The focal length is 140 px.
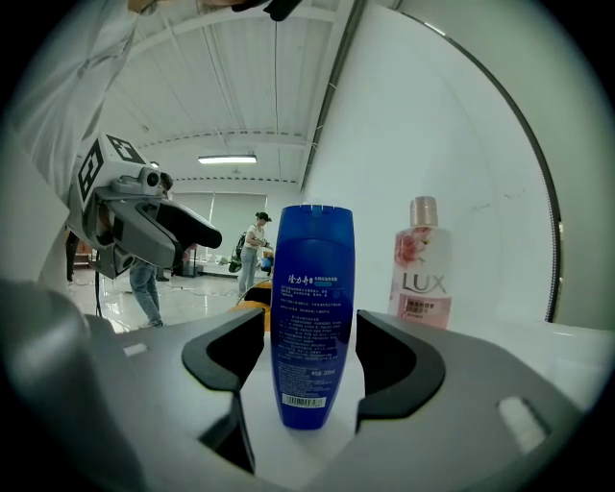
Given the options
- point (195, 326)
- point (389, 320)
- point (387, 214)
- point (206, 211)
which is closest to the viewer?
point (195, 326)

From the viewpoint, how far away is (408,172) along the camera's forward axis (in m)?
0.366

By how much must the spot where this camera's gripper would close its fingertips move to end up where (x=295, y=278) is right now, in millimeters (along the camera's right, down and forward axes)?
(-1, -31, -25)

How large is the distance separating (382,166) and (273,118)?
7.299 feet

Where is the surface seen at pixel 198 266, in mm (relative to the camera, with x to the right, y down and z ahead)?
(-3174, 755, 3523)

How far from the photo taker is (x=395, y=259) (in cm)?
14.4

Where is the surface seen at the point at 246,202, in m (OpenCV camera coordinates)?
(-1.758, -1.062, 3.794)

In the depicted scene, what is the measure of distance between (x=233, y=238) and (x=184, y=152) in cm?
245.7

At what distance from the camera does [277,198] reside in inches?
151.81

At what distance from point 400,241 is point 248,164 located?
12.017 feet

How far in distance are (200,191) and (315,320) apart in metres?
4.943

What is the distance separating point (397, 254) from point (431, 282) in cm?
4.6

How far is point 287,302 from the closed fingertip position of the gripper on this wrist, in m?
0.030

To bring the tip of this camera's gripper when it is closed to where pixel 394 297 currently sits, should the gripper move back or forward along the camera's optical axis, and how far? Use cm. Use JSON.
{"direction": "forward", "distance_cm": 2.9}

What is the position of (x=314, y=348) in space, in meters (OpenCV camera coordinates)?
(0.003, 0.065, 0.075)

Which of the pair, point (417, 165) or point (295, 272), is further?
point (417, 165)

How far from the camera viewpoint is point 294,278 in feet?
0.269

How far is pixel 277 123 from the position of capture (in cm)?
191.3

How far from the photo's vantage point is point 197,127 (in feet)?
5.674

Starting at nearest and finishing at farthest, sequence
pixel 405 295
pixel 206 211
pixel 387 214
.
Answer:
pixel 405 295
pixel 387 214
pixel 206 211

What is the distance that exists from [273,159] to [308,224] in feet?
10.876

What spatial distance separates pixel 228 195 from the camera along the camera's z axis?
3703 mm

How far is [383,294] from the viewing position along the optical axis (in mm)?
456

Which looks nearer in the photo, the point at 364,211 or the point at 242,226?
the point at 364,211

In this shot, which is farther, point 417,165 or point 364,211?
point 364,211

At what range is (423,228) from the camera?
12.0cm

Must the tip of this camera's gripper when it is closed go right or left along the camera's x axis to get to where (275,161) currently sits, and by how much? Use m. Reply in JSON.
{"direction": "left", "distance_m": 0.743}
